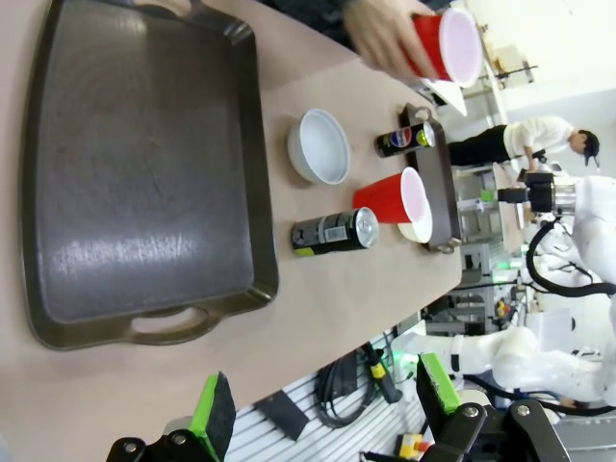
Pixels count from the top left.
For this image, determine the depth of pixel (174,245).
36 centimeters
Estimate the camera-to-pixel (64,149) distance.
27 centimeters
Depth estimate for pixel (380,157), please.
73 centimeters
